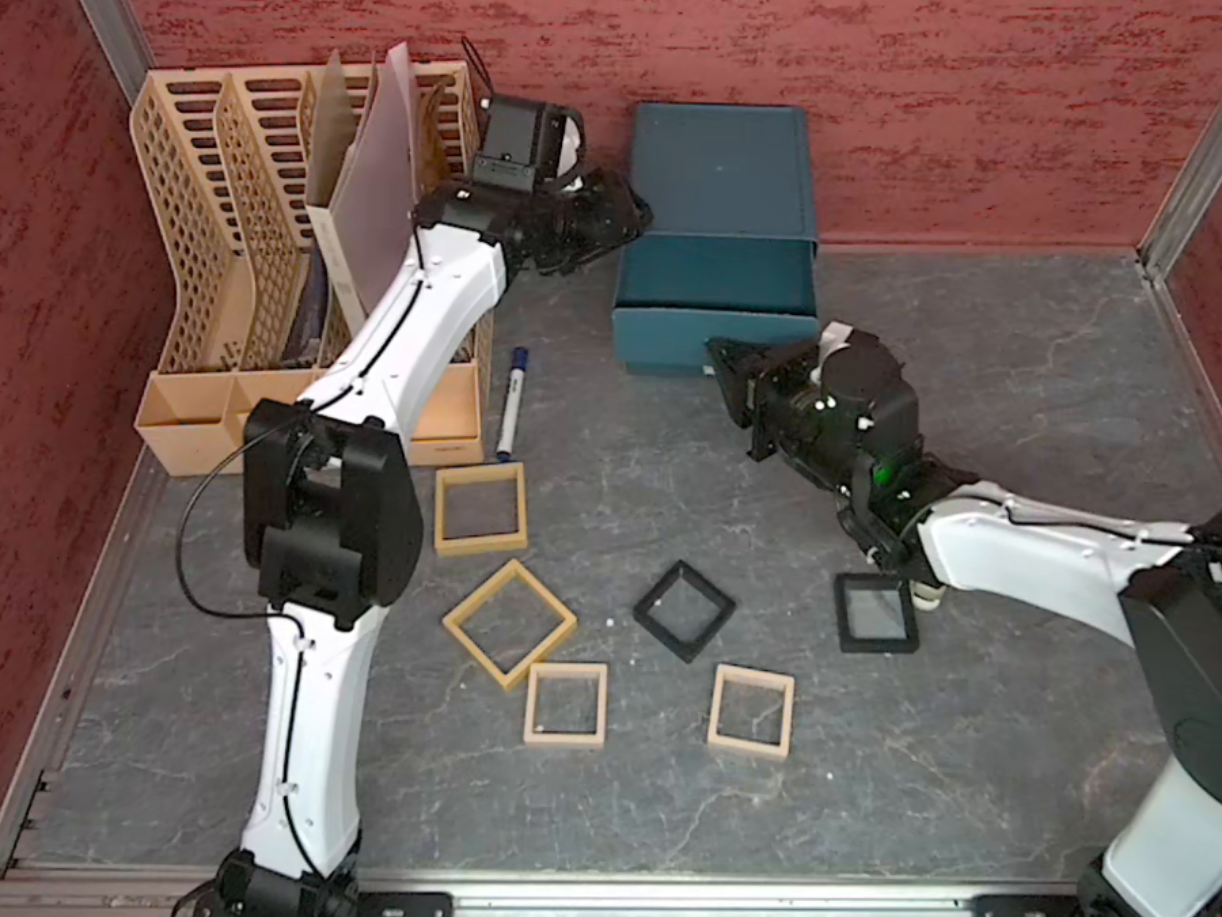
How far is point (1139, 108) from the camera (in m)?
1.109
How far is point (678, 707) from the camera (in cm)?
87.7
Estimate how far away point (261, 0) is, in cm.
100.7
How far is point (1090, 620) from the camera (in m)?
0.563
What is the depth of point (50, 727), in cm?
91.2
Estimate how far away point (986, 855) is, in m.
0.803
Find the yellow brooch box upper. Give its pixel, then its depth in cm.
(475, 510), 100.5 cm
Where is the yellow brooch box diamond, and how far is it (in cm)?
(508, 620), 92.9 cm
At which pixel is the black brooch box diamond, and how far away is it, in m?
(687, 651), 0.913 m
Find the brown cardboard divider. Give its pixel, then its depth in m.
(331, 120), 0.969 m
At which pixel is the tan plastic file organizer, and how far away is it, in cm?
(261, 307), 106.6 cm
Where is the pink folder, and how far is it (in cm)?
(380, 174), 94.0 cm
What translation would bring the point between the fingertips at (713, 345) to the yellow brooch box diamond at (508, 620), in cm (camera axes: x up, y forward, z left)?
-26.0, 4.2, 19.1
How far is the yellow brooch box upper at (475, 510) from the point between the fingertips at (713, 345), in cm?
31.2
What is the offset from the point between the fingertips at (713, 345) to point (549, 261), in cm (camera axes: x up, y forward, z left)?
7.7, 0.7, 14.9
